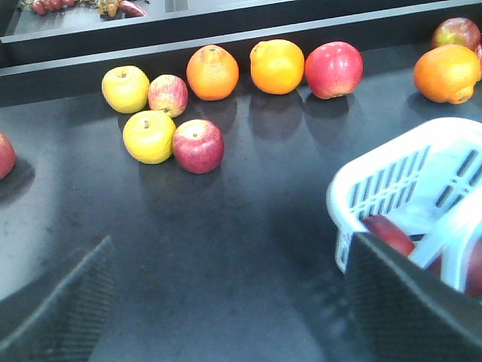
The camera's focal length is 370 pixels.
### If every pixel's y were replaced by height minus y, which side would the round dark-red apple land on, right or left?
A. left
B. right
B

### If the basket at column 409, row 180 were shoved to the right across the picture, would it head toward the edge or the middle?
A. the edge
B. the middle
A

